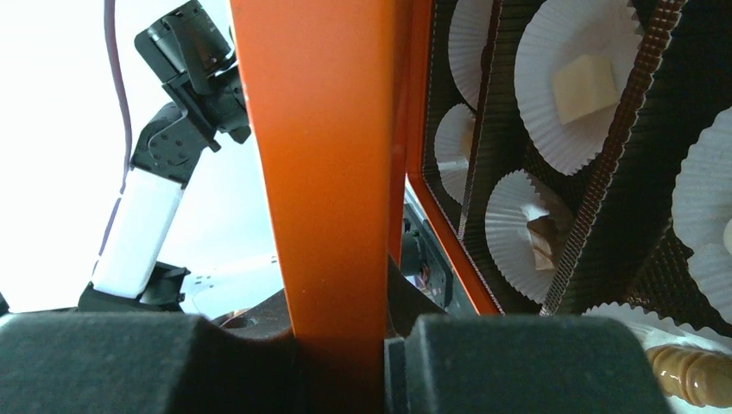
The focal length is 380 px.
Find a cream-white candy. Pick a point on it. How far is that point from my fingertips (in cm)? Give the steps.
Where the fingertips would meet: at (358, 252), depth ~ 14.9 cm
Cream-white candy: at (585, 92), depth ~ 18.1 cm
Forward = object depth - fingertip depth = 18.1 - 14.9 = 3.2 cm
Right of the fingertips ~ 10.9 cm
Down from the fingertips ~ -7.3 cm
Straight-line distance = sqrt(forward**2 + right**2 + down**2) = sqrt(3.2**2 + 10.9**2 + (-7.3)**2) = 13.5 cm
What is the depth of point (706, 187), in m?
0.12
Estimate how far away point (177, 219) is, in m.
0.77
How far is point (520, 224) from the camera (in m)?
0.26
